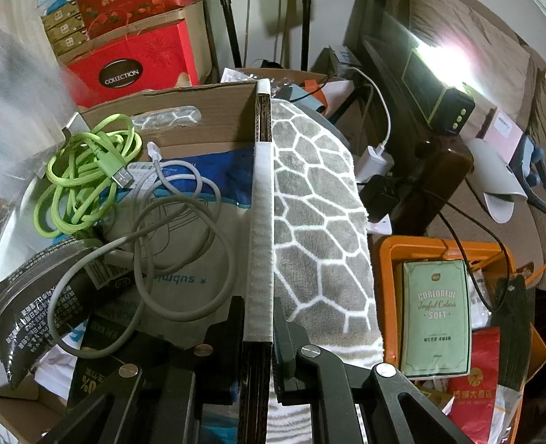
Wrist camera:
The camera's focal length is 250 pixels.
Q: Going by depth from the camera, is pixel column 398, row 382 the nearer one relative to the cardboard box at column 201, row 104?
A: yes
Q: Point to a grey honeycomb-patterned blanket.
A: column 320, row 223
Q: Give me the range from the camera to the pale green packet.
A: The pale green packet lies at roughly 7.6 inches from the camera.
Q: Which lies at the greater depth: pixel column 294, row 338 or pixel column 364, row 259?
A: Measured from the camera, the farther of pixel column 294, row 338 and pixel column 364, row 259 is pixel column 364, row 259.
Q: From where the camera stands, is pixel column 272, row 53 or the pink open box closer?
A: No pink open box in view, so I can't say.
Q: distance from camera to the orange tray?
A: Looking through the camera, the orange tray is about 8.5 inches away.
